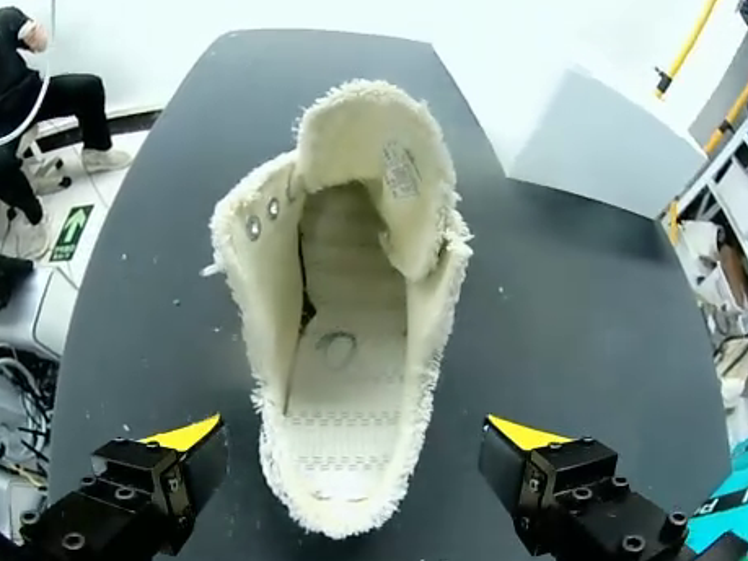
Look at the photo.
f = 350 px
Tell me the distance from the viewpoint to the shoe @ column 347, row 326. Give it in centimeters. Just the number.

20.2

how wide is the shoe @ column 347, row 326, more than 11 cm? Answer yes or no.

No

